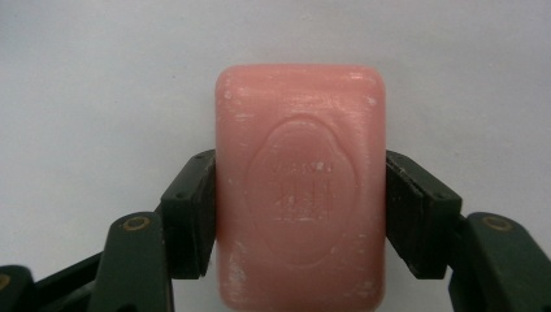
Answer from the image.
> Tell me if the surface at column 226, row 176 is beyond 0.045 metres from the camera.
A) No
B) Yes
B) Yes
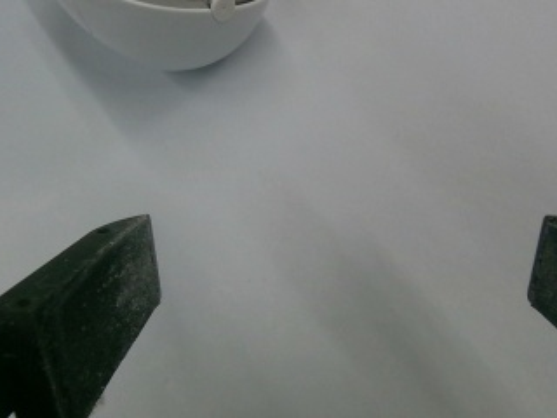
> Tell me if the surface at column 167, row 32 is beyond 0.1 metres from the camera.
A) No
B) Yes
B) Yes
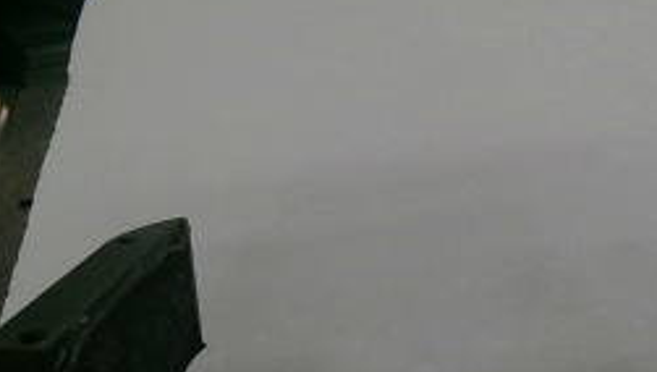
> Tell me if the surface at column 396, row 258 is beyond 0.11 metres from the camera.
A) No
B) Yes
B) Yes
